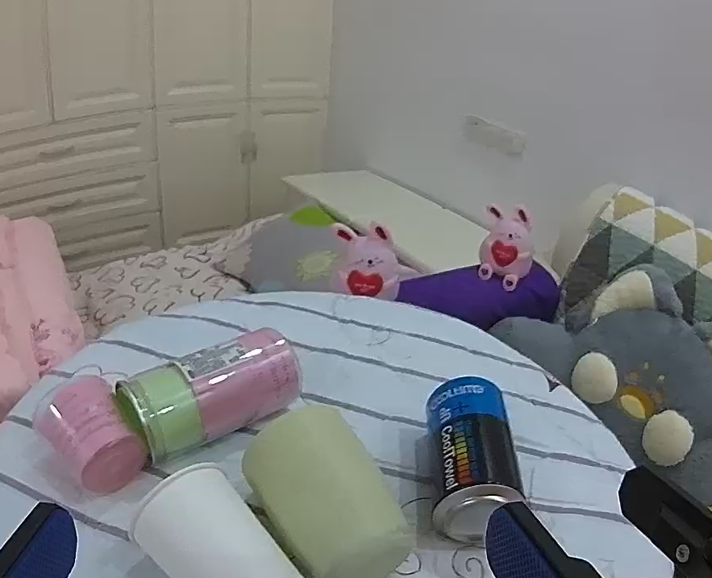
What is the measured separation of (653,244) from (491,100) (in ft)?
2.355

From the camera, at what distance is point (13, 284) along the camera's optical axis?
921 mm

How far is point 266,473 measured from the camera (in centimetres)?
28.6

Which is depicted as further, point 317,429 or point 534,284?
point 534,284

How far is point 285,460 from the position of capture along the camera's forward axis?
0.923 feet

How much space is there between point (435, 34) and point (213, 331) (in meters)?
1.452

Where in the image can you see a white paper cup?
(213, 547)

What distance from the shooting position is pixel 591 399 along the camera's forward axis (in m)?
0.801

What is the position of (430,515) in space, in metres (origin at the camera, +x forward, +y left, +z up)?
(0.319, -0.056, -0.155)

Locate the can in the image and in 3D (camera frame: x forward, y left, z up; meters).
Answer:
(471, 455), at (0.300, -0.076, -0.103)

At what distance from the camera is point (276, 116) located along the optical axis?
79.68 inches

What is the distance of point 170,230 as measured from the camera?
1.970 meters

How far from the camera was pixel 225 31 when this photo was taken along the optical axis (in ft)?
5.677

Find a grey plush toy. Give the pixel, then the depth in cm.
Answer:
(660,382), 72.6 cm

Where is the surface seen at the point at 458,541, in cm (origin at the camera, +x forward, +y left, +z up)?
(30.0, -7.4, -16.6)

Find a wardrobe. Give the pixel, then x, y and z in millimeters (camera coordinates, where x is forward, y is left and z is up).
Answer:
[47,35], at (1355, 1025, 958)

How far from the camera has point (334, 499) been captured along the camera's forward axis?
0.259m

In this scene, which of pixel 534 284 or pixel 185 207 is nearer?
pixel 534 284

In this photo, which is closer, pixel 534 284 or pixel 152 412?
pixel 152 412

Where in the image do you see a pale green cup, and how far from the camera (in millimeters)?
[326,499], 261 millimeters

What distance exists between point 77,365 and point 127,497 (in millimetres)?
172

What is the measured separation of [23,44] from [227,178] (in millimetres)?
1017
